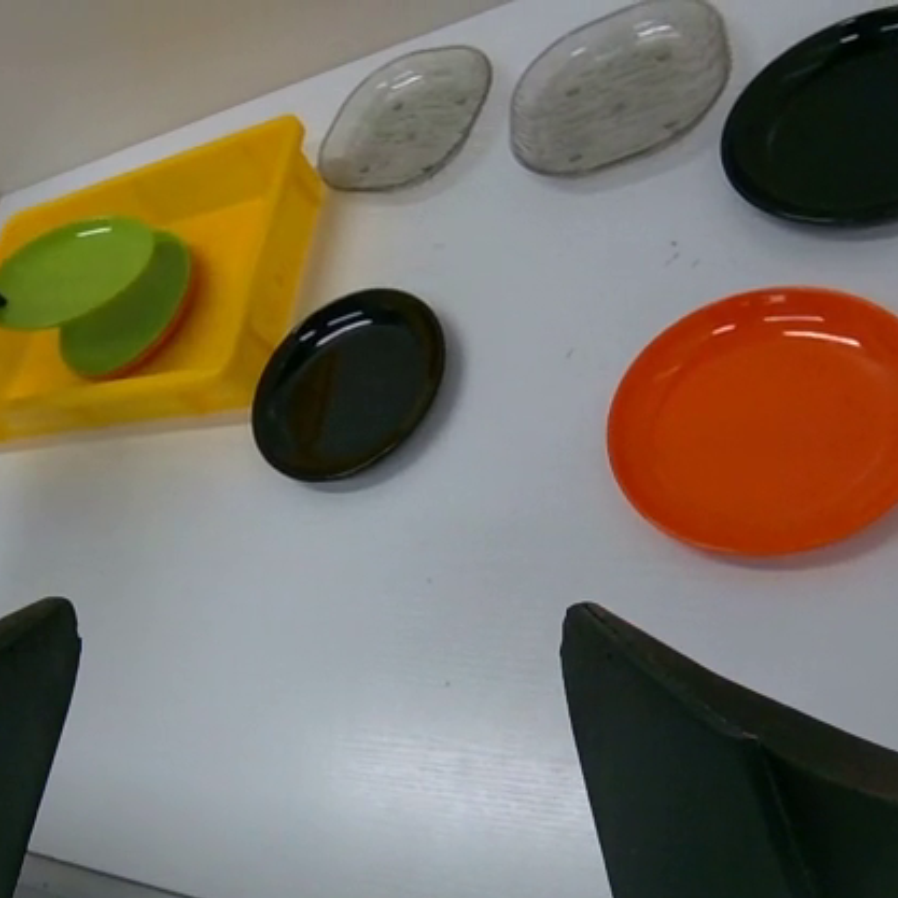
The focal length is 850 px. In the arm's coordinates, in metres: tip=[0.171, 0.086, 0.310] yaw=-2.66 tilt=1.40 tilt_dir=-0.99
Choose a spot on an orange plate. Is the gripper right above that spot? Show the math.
Orange plate: at (776, 418)
Going straight down, the gripper lands at: (691, 832)
Offset right in the image ≈ 0.077 m
Offset up in the image ≈ 0.191 m
Image right, in the arm's axes = (cos(yaw), sin(yaw)) = (cos(-2.66), sin(-2.66)) = (-0.886, -0.463)
Image up, in the arm's axes = (-sin(yaw), cos(yaw)) = (0.463, -0.886)
Move = offset right × image right + offset up × image up = 0.077 × (-0.886, -0.463) + 0.191 × (0.463, -0.886) = (0.020, -0.205) m
Goal = tip + move = (0.171, 0.086) + (0.020, -0.205) = (0.191, -0.119) m
Length of the move = √(0.020² + (-0.205)²) = 0.206 m
Lined up (within 0.02 m)? 0.206 ≥ 0.02, so no
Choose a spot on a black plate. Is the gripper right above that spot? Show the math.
Black plate: at (352, 382)
Going straight down, the gripper lands at: (691, 832)
Offset right in the image ≈ -0.169 m
Offset up in the image ≈ 0.305 m
Image right, in the arm's axes = (cos(yaw), sin(yaw)) = (cos(-2.66), sin(-2.66)) = (-0.886, -0.463)
Image up, in the arm's axes = (-sin(yaw), cos(yaw)) = (0.463, -0.886)
Move = offset right × image right + offset up × image up = -0.169 × (-0.886, -0.463) + 0.305 × (0.463, -0.886) = (0.291, -0.192) m
Goal = tip + move = (0.171, 0.086) + (0.291, -0.192) = (0.462, -0.106) m
Length of the move = √(0.291² + (-0.192)²) = 0.349 m
Lined up (within 0.02 m)? 0.349 ≥ 0.02, so no
